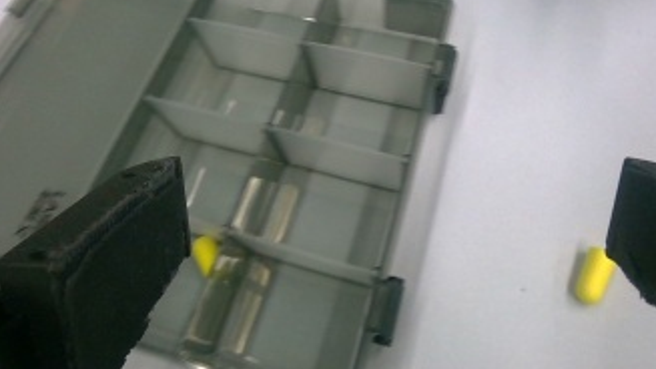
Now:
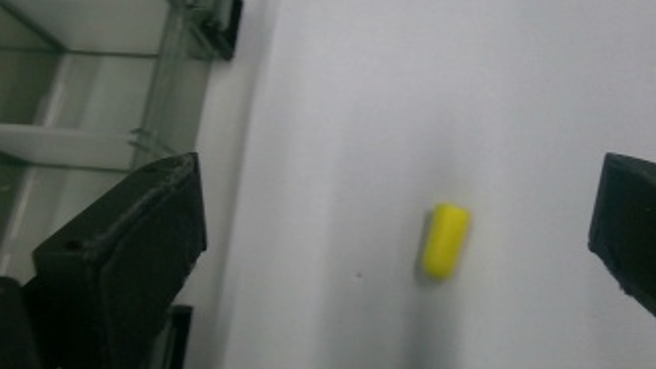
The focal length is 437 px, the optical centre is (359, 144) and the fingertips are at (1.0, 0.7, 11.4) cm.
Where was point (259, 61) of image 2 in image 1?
[456, 118]
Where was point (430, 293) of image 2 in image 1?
[578, 313]
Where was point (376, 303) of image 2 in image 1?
[534, 313]
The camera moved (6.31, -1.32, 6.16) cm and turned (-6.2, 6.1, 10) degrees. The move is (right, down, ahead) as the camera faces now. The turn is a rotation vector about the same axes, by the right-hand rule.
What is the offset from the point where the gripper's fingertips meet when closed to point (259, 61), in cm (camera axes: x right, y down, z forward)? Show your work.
In image 1: (456, 118)
Lens distortion: small
With the camera's turn undone = (456, 118) rotated by (6.2, -6.1, -10) degrees = (399, 59)
Shift in x = 399 - 259 = 140 px
Pixels from centre = 399 - 359 = 40 px
Depth = (focal length * move right - pixels from centre * move ahead) / shift = (437 * 6.31 - 40 * 6.16) / 140 = (2757.47 - 246.4) / 140 = 2511.07 / 140 = 17.9 cm
Right of the camera = (x - centre x) * depth / focal length = (259 - 359) * 17.9 / 437 = -4.1 cm
Down from the camera = (y - centre y) * depth / focal length = (61 - 144) * 17.9 / 437 = -3.4 cm
From the fingertips = (right, down, depth) - fingertips = (-4.1, -3.4, 17.9) - (1.0, 0.7, 11.4) = (-5.1, -4.1, 6.5) cm
Between the fingers? no
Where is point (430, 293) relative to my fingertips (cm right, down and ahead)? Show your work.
In image 1: (578, 313)
Lens distortion: small
With the camera's turn undone = (578, 313) rotated by (6.2, -6.1, -10) degrees = (537, 221)
Shift in x = 537 - 430 = 107 px
Pixels from centre = 537 - 359 = 178 px
Depth = (focal length * move right - pixels from centre * move ahead) / shift = (437 * 6.31 - 178 * 6.16) / 107 = (2757.47 - 1096.48) / 107 = 1660.99 / 107 = 15.5 cm
Right of the camera = (x - centre x) * depth / focal length = (430 - 359) * 15.5 / 437 = 2.5 cm
Down from the camera = (y - centre y) * depth / focal length = (293 - 144) * 15.5 / 437 = 5.3 cm
From the fingertips = (right, down, depth) - fingertips = (2.5, 5.3, 15.5) - (1.0, 0.7, 11.4) = (1.5, 4.6, 4.1) cm
Between the fingers? no
